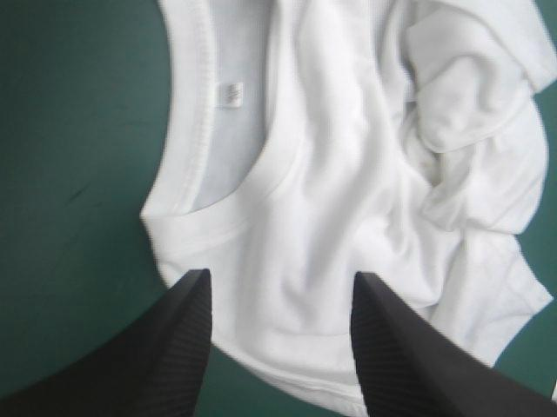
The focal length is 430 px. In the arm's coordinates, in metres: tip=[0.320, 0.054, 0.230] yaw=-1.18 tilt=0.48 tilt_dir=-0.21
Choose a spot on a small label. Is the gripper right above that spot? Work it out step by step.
Small label: pixel (228, 91)
Spot straight below the gripper: (211, 246)
Gap right in the picture ≈ 0.006 m
Gap up in the picture ≈ 0.093 m
Picture right, in the arm's axes = (cos(yaw), sin(yaw)) = (cos(-1.18), sin(-1.18)) = (0.381, -0.925)
Picture up, in the arm's axes = (-sin(yaw), cos(yaw)) = (0.925, 0.381)
Move = gap right × picture right + gap up × picture up = 0.006 × (0.381, -0.925) + 0.093 × (0.925, 0.381) = (0.088, 0.030) m
New position = tip + move = (0.320, 0.054) + (0.088, 0.030) = (0.408, 0.084) m
Length of the move = √(0.088² + 0.030²) = 0.093 m
Lined up (within 0.02 m)? 0.093 ≥ 0.02, so no
